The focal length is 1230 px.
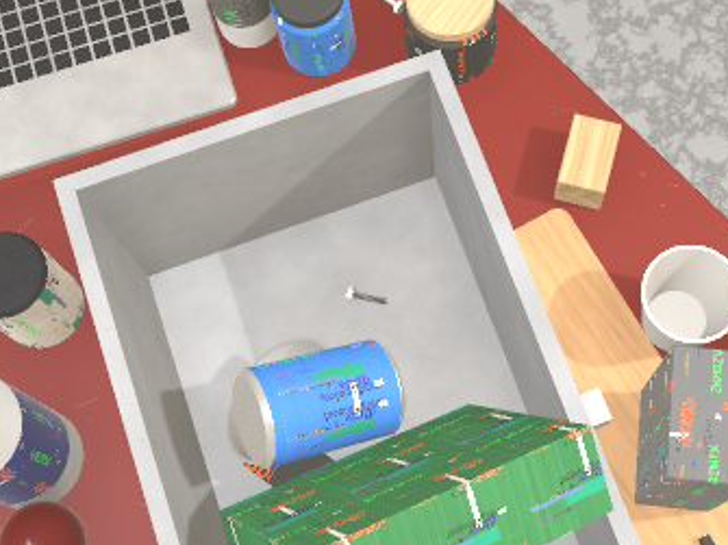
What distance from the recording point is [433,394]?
1.061 metres

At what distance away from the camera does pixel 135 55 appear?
116.9 centimetres

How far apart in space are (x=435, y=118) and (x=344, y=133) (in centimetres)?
7.3

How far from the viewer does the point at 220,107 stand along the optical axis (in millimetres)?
1149

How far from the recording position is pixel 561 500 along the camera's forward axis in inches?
31.16

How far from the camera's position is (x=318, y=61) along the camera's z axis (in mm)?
1127

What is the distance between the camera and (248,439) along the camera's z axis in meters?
0.903

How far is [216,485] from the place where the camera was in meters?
1.052

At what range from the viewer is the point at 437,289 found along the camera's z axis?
1.088 metres

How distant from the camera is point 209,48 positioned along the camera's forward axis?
1165 millimetres

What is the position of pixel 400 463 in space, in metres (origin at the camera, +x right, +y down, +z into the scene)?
(0.026, 0.132, 0.847)

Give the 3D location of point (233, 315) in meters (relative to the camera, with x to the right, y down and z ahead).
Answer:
(-0.115, 0.039, 1.095)

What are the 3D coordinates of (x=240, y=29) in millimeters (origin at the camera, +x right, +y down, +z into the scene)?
(-114, -224, 1141)
